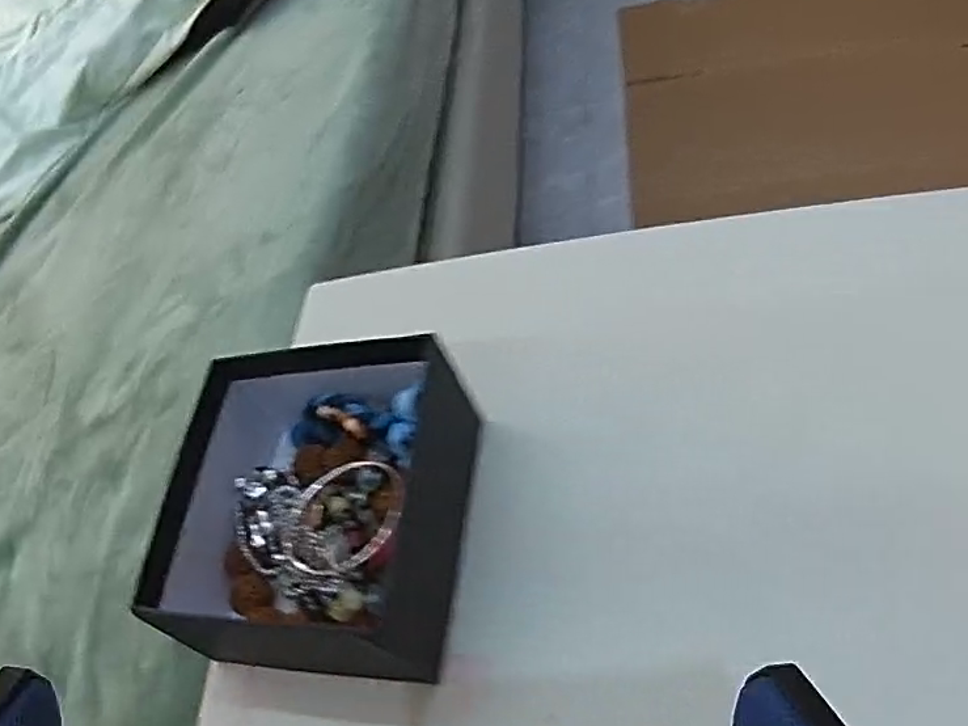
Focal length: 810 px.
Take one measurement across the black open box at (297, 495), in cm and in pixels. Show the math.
Physical span ≈ 11.8 cm
Endpoints: (170, 475), (466, 523)
Span in pixels = sqrt((466 - 170)^2 + (523 - 475)^2) = 300 px
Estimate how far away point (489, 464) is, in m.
0.325
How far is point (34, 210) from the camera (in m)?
0.666
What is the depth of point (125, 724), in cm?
33.3
